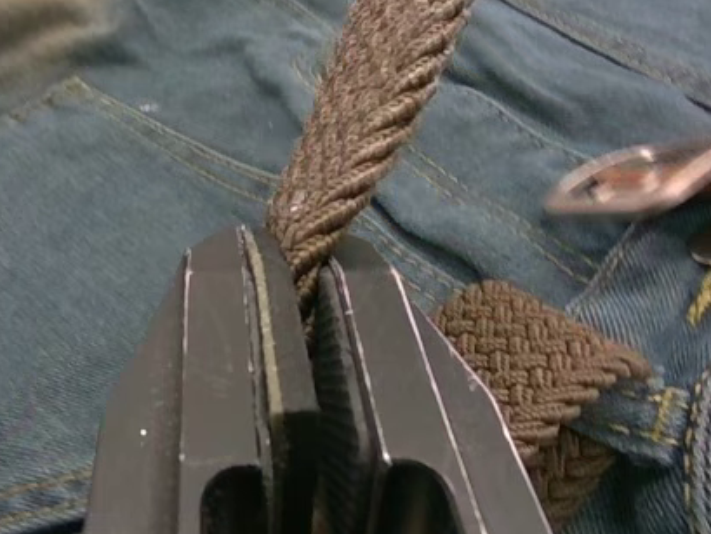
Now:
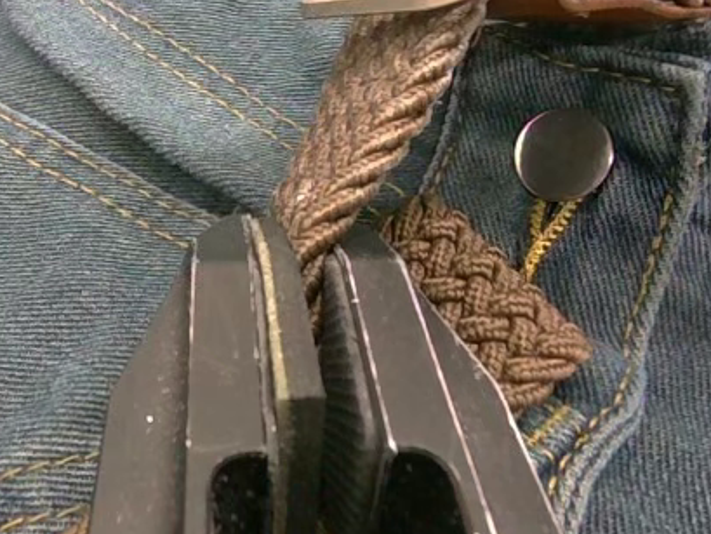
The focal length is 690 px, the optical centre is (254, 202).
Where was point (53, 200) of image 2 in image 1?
hidden
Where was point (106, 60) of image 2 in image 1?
hidden
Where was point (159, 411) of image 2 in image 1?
on the gripper
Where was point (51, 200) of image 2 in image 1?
hidden
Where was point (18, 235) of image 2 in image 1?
hidden
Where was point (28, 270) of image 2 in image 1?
hidden
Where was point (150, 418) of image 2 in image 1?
on the gripper
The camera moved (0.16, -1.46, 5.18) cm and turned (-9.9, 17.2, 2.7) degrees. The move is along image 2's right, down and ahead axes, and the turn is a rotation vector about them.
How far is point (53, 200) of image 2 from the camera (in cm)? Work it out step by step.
In image 1: hidden, so can't triangulate
Depth by eye ≈ 12.1 cm
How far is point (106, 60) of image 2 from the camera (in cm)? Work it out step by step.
In image 1: hidden, so can't triangulate
Depth by eye ≈ 14.1 cm
